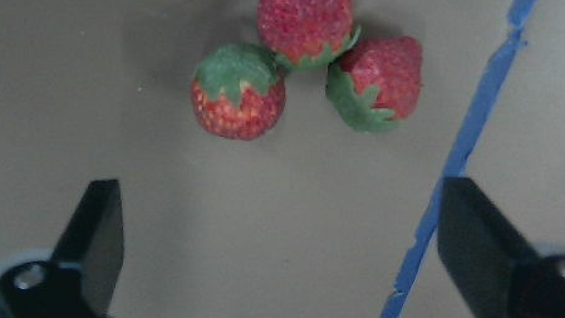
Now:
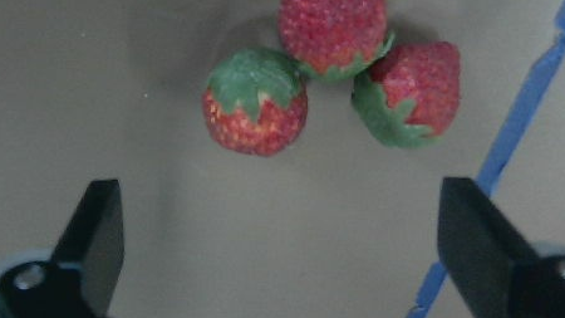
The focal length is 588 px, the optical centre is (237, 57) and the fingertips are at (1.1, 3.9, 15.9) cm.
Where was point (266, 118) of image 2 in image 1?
[247, 104]
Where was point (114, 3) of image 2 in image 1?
[111, 4]
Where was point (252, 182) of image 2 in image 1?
[238, 171]
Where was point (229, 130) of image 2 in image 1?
[214, 115]
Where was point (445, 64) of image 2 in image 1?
[406, 55]
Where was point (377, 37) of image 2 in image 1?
[343, 29]
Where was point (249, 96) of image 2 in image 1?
[231, 84]
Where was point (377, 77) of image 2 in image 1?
[346, 67]
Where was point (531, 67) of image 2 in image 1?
[488, 60]
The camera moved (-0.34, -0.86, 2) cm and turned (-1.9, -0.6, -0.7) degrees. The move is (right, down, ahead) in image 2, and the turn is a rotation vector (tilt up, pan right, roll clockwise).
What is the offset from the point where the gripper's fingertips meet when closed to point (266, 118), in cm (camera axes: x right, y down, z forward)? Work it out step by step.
Same point in image 1: (247, 104)
Lens distortion: small
With the camera's turn undone = (247, 104) rotated by (1.9, 0.6, 0.7) degrees = (253, 85)
Disparity in y = 85 - 118 = -33 px
Pixels from centre = 85 - 57 = 28 px
Depth = (focal length · move down - pixels from centre · move ahead) / disparity = (588 · (-0.86) - 28 · 2) / (-33) = (-505.68 - 56) / (-33) = -561.68 / (-33) = 17.0 cm
Right of the camera = (x - centre x) · depth / focal length = (266 - 237) · 17.0 / 588 = 0.8 cm
Down from the camera = (y - centre y) · depth / focal length = (118 - 57) · 17.0 / 588 = 1.8 cm
Offset = (right, down, depth) - fingertips = (0.8, 1.8, 17.0) - (1.1, 3.9, 15.9) = (-0.3, -2.1, 1.1) cm
If I closed now, would that point be between the fingertips? no
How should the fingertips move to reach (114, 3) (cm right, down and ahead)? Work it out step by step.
Same point in image 1: (111, 4)
Lens distortion: small
With the camera's turn undone = (111, 4) rotated by (1.9, 0.6, 0.7) degrees = (118, -17)
Disparity in y = -17 - 3 = -20 px
Pixels from centre = -17 - 57 = -74 px
Depth = (focal length · move down - pixels from centre · move ahead) / disparity = (588 · (-0.86) - (-74) · 2) / (-20) = (-505.68 - (-148)) / (-20) = -357.68 / (-20) = 17.9 cm
Right of the camera = (x - centre x) · depth / focal length = (114 - 237) · 17.9 / 588 = -3.7 cm
Down from the camera = (y - centre y) · depth / focal length = (3 - 57) · 17.9 / 588 = -1.6 cm
Offset = (right, down, depth) - fingertips = (-3.7, -1.6, 17.9) - (1.1, 3.9, 15.9) = (-4.8, -5.5, 2.0) cm
If I closed now, would that point be between the fingertips? no
